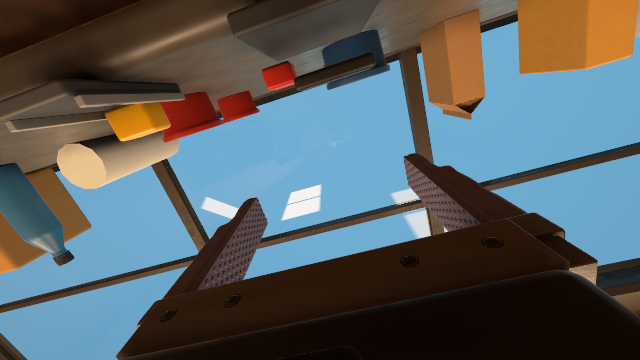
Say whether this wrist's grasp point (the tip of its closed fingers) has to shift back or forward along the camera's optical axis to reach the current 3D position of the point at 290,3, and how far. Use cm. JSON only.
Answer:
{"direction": "back", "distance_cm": 4.1}

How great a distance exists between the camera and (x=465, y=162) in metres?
1.42

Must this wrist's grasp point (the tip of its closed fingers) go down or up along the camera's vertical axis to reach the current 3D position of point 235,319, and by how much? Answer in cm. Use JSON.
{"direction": "down", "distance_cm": 2.7}

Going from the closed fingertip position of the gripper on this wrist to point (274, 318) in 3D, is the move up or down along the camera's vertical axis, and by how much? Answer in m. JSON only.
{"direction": "down", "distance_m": 0.025}

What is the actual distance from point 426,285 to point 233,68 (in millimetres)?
335

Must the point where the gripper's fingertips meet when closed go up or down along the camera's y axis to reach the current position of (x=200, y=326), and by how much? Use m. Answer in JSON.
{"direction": "down", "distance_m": 0.030}

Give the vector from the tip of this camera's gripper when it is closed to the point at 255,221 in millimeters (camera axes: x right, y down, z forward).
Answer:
(-54, 20, -13)

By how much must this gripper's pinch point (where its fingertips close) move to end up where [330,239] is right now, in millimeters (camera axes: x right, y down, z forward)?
(60, 381, 1431)

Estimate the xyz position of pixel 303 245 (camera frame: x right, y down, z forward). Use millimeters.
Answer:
(-109, 434, 1637)

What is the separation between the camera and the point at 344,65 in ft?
0.57

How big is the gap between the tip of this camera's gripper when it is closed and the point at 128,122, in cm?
21.9

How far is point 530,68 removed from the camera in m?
0.44

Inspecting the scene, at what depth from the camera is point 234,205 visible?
1549 millimetres

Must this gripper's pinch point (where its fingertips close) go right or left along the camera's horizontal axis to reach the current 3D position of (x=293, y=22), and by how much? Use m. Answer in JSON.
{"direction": "left", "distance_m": 0.026}

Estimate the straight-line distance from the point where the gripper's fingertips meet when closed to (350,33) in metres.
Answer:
0.17

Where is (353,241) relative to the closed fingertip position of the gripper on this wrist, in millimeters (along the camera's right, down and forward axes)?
(210, 394, 1431)

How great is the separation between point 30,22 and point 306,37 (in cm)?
27.4

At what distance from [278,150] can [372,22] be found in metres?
1.15

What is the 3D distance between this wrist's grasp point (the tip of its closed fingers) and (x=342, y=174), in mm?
1282

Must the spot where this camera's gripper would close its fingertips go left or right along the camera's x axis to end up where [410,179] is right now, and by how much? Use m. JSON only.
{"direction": "right", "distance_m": 0.053}
